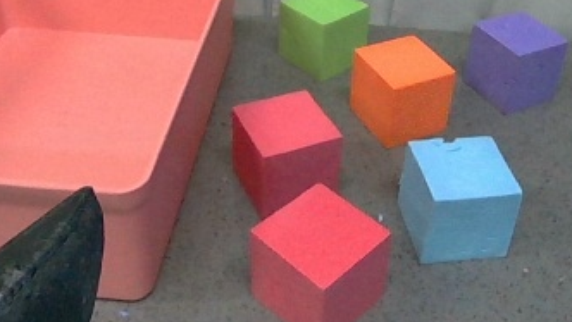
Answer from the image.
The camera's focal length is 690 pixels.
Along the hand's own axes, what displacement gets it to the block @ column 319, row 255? Go 11 millimeters left, 207 millimeters down and 208 millimeters forward.
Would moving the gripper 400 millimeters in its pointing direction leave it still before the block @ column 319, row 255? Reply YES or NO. NO.
